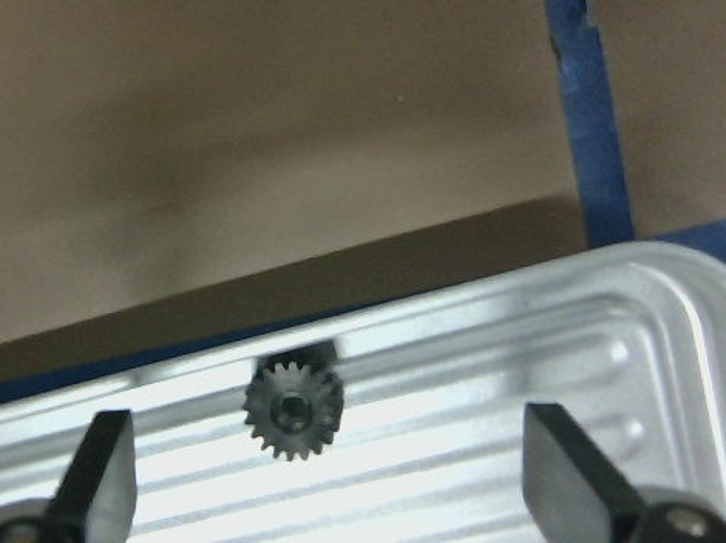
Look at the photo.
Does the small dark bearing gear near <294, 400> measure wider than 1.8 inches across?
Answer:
No.
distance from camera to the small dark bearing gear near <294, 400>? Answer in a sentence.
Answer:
The z-distance from the camera to the small dark bearing gear near <294, 400> is 15.8 centimeters.
